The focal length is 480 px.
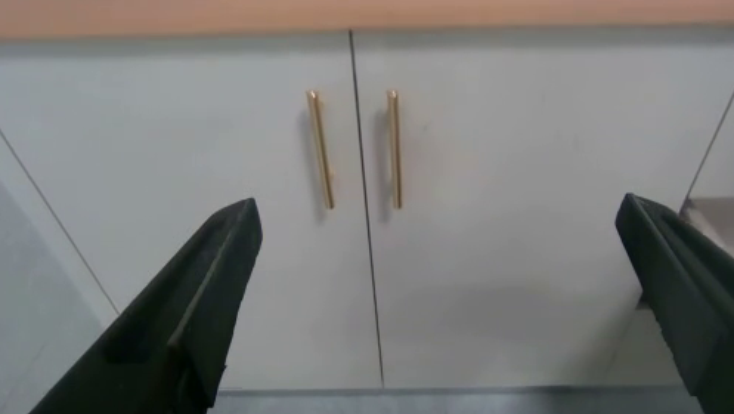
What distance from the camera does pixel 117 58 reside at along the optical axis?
1.686 feet

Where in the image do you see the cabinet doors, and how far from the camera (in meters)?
[364, 185], 0.596 meters

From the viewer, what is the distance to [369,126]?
54.6 cm

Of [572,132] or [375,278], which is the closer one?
[572,132]

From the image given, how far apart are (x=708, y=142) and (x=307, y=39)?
1.537ft

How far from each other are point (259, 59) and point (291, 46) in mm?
37

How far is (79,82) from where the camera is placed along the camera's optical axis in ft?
1.75

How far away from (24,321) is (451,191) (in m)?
0.54

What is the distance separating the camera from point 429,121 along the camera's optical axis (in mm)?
540

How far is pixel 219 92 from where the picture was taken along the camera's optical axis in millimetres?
530

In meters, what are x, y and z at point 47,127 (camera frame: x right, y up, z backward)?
(-0.351, 0.086, -0.570)

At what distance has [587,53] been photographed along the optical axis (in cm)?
48.5

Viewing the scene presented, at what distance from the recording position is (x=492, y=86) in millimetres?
512

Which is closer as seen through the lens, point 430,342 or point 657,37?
point 657,37

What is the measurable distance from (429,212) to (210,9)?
32.7 cm

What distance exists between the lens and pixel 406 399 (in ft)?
3.01

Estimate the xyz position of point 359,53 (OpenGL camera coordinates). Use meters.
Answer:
(-0.006, 0.152, -0.496)

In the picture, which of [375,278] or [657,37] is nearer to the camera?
[657,37]
